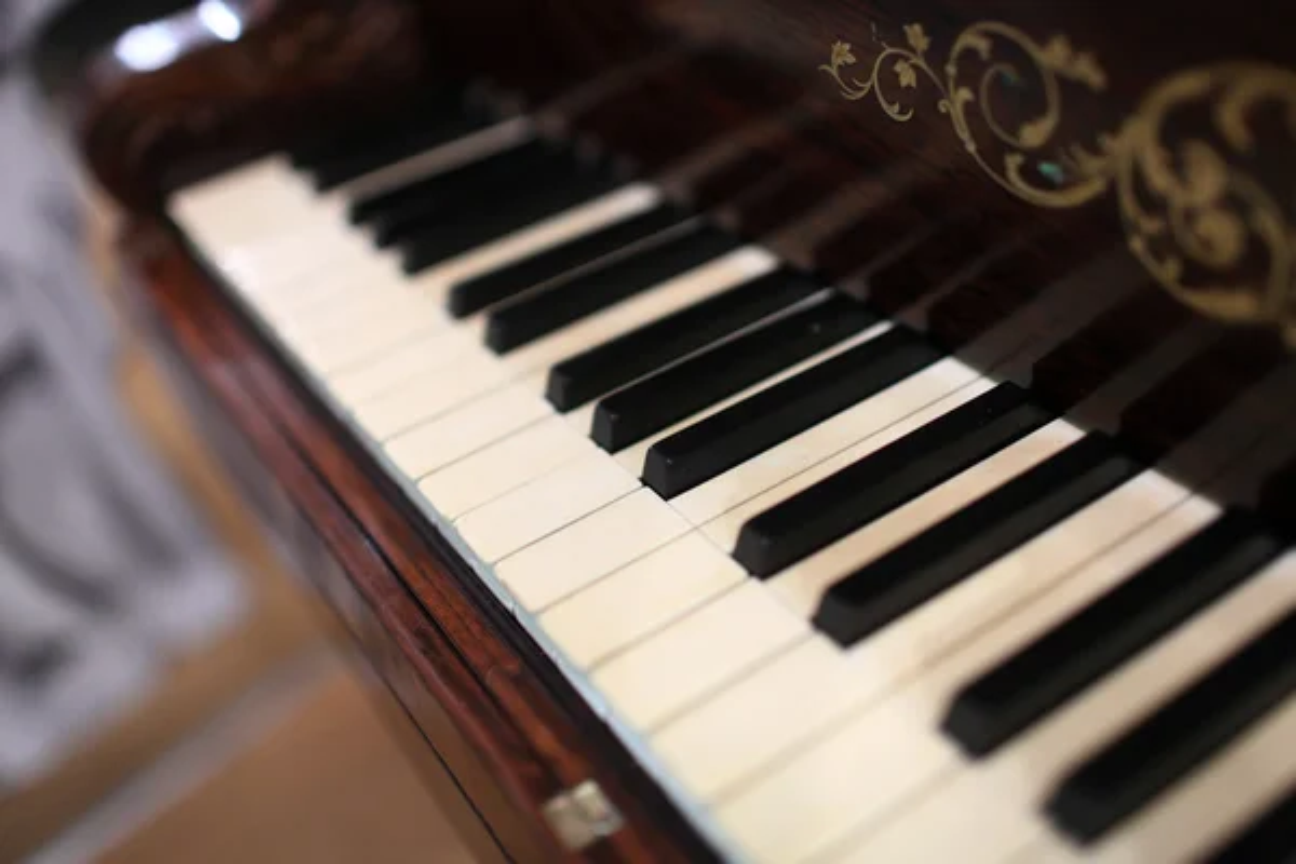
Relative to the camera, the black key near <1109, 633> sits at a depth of 38.9 cm.
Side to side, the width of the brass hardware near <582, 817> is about 1.6 cm.
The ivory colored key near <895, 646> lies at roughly 39.9 cm from the camera.
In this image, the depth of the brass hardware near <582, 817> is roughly 39.5 cm.
